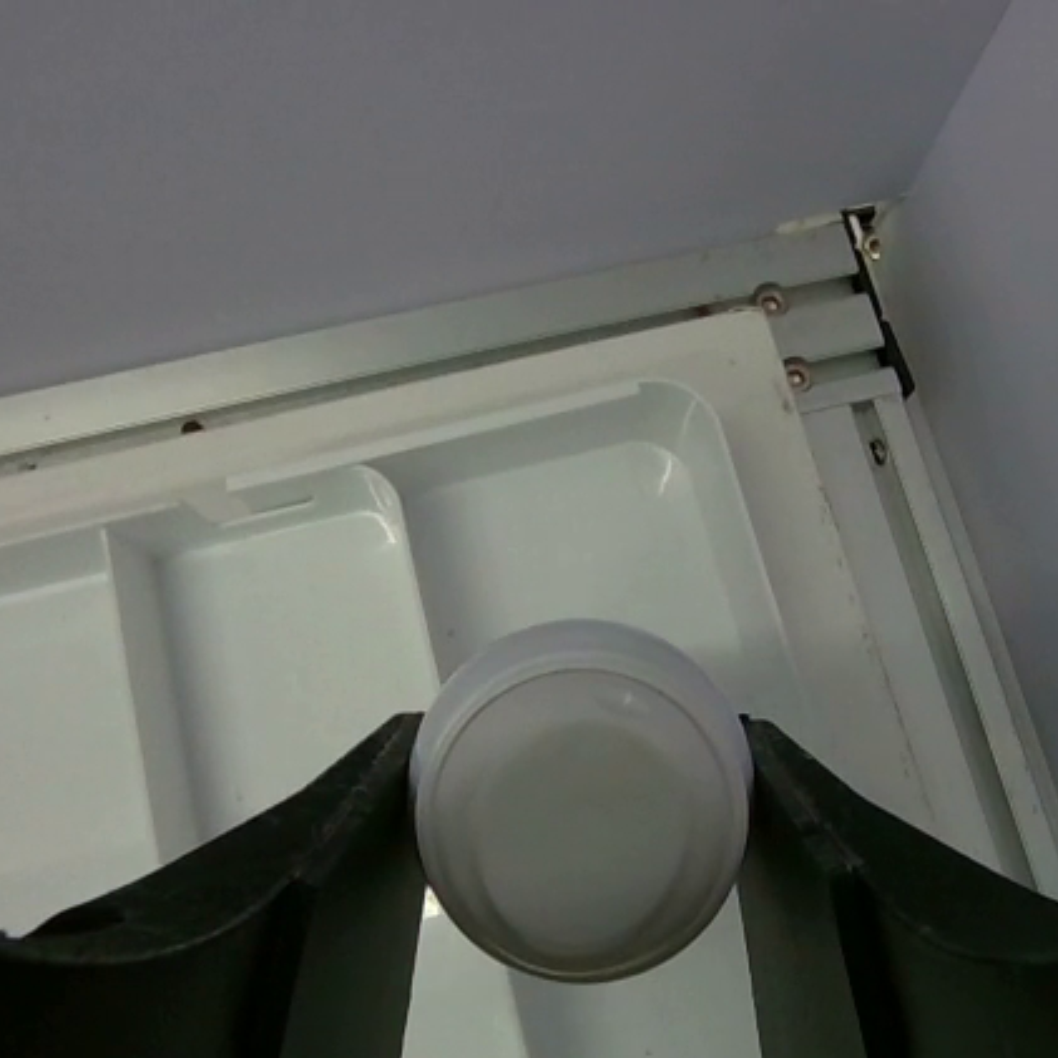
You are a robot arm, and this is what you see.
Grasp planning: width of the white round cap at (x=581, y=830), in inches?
1.5 in
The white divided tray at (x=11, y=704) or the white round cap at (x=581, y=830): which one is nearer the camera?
the white round cap
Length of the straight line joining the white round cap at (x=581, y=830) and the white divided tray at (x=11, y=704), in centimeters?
24.0 cm
